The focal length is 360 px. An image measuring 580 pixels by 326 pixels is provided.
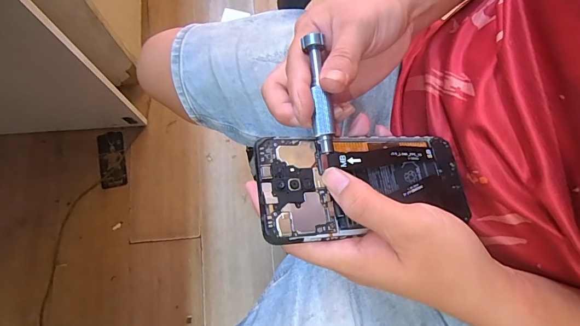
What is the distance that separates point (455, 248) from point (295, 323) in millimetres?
253

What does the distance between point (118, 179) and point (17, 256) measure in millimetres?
303

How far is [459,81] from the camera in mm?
307

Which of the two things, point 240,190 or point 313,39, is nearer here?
point 313,39

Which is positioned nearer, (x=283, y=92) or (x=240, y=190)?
(x=283, y=92)

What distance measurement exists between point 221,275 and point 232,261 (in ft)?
0.151

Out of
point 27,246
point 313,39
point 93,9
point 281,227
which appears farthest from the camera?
point 27,246

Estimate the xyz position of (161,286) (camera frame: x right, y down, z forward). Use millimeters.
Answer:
(-332, 321, 938)

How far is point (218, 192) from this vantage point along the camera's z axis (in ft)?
3.316

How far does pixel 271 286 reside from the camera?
18.74 inches

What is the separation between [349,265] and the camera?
0.761 feet

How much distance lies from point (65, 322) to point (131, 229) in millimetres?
269

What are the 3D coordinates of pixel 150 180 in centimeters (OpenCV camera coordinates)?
(-39.1, 5.0, 101.8)

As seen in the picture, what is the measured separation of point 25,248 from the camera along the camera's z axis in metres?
0.936

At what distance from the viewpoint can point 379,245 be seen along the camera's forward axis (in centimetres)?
22.7

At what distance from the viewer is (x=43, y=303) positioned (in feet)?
2.996

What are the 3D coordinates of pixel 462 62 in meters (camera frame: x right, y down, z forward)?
(0.151, -0.088, 0.316)

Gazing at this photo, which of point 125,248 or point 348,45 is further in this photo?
point 125,248

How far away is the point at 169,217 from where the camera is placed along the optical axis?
0.995 metres

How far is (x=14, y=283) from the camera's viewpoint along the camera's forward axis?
90.7cm

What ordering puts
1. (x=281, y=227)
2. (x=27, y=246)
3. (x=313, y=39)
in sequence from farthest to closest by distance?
(x=27, y=246) > (x=313, y=39) > (x=281, y=227)

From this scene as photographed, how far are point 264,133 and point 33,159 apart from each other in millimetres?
866

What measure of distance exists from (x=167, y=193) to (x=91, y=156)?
0.239 metres
